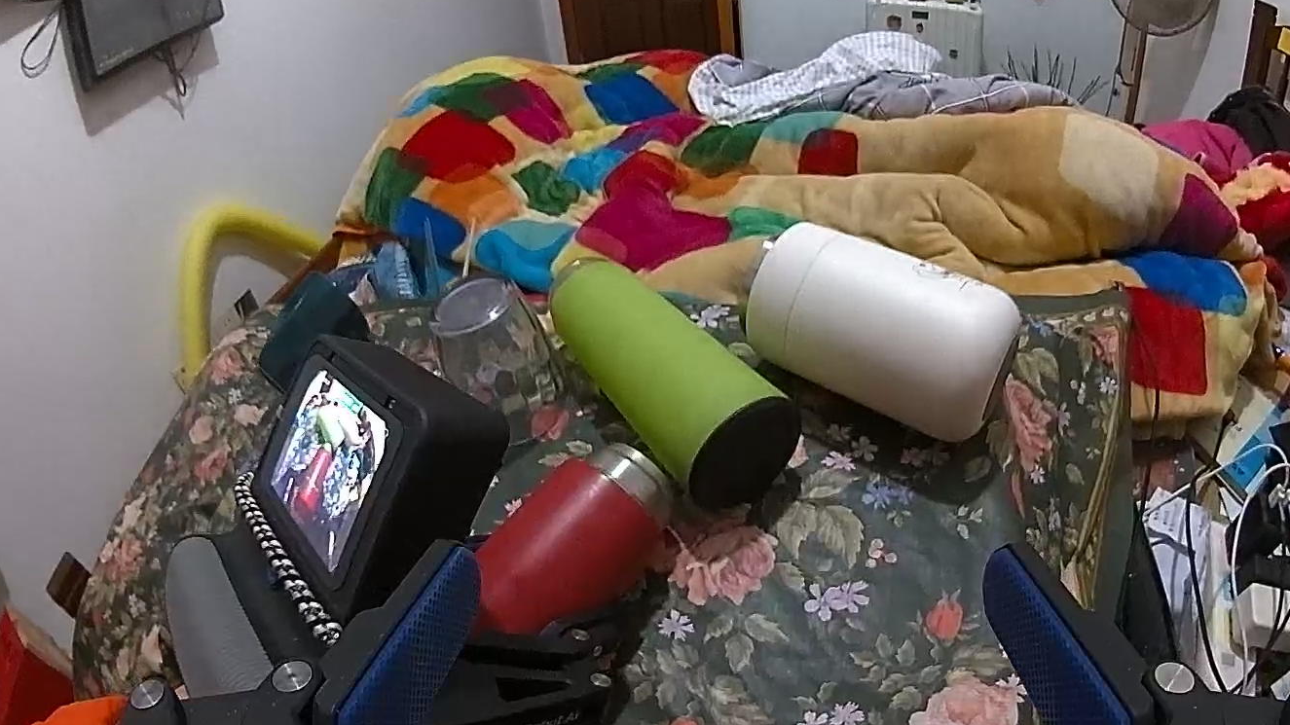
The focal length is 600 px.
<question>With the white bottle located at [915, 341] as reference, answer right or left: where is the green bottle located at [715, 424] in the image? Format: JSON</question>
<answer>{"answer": "left"}</answer>
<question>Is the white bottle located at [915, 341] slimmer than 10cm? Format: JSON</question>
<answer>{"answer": true}</answer>
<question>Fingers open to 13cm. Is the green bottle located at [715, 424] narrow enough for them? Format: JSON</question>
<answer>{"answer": true}</answer>
